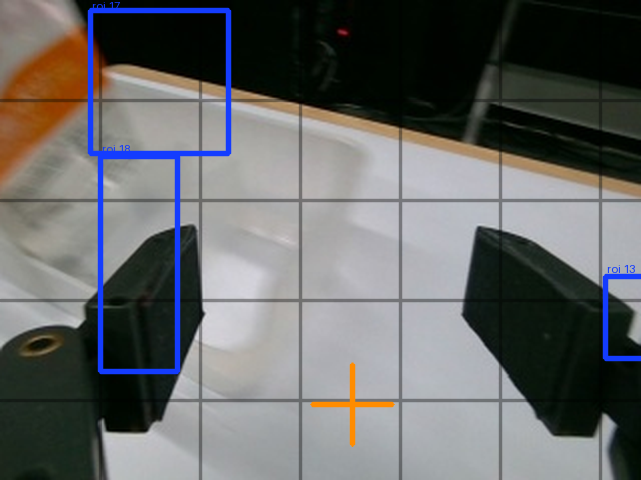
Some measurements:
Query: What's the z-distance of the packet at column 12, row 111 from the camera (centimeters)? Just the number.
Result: 22.8
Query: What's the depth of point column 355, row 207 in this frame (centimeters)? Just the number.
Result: 36.5
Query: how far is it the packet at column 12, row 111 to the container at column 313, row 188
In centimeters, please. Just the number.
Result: 17.8
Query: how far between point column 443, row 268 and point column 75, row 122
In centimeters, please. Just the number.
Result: 26.2
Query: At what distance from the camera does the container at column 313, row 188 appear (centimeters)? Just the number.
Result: 28.6
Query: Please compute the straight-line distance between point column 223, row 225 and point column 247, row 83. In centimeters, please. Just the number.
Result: 147.8
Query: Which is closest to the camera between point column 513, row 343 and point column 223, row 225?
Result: point column 513, row 343
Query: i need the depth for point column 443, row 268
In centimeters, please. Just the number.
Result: 31.3
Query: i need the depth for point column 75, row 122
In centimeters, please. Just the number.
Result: 26.1
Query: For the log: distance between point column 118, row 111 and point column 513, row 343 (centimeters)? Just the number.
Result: 28.7
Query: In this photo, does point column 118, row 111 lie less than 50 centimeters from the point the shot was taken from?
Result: Yes.
